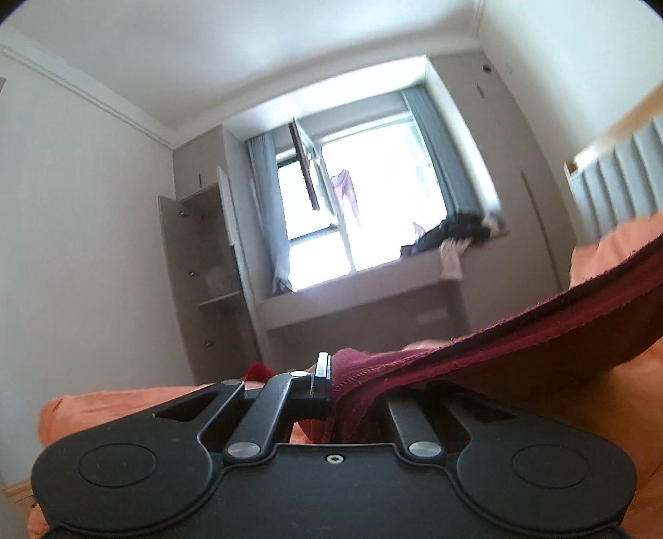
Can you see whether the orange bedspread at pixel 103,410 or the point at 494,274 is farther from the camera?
The farther one is the point at 494,274.
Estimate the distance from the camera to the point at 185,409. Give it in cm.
That's 8 centimeters.
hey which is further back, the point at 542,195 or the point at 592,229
Looks like the point at 542,195.
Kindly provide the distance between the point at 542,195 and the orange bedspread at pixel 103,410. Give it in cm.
Straight line: 260 centimeters.
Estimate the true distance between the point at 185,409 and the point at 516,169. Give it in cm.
About 240 centimeters apart.
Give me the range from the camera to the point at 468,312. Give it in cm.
Its depth is about 190 centimeters.
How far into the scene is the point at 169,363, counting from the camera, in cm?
Estimated at 182 centimeters.
